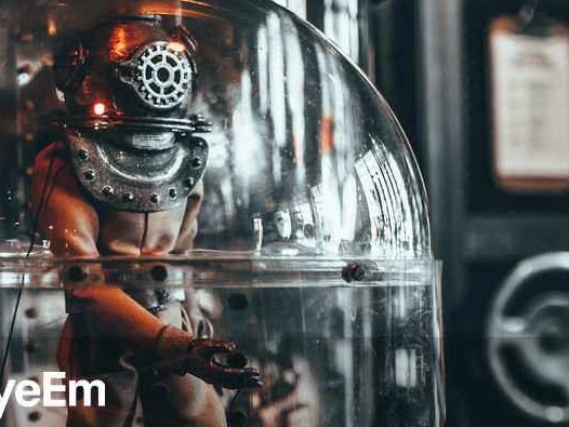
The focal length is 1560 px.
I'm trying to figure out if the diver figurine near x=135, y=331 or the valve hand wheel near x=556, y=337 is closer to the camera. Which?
The diver figurine.
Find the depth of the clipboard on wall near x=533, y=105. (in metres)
1.608 m.
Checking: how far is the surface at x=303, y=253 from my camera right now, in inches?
28.4 in.
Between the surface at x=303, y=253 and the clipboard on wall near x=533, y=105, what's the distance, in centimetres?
97.4 cm.
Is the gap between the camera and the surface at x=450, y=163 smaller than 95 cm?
No.
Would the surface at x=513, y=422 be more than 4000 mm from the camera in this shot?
No.
